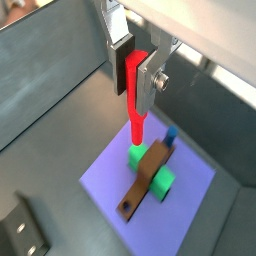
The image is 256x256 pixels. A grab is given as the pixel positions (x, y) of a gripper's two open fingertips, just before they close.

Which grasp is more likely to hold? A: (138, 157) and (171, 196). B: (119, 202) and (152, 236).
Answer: A

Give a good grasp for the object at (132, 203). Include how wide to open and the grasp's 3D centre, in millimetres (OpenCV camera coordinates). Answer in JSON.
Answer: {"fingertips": [[141, 153], [166, 199]], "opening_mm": 85, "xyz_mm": [57, 72, 316]}

